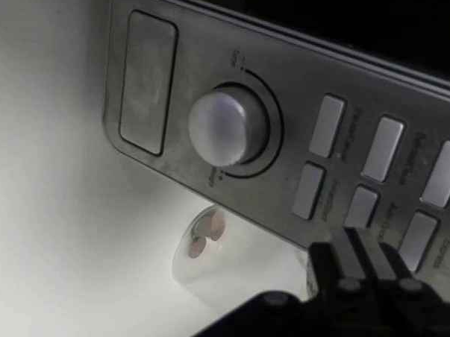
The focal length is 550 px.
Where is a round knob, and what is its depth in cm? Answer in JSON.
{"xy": [226, 115], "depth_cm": 19.3}
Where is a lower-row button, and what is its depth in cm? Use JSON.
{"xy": [422, 227], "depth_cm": 17.5}
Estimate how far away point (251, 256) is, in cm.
49.6
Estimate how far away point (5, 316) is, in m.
0.268
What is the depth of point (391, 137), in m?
0.172
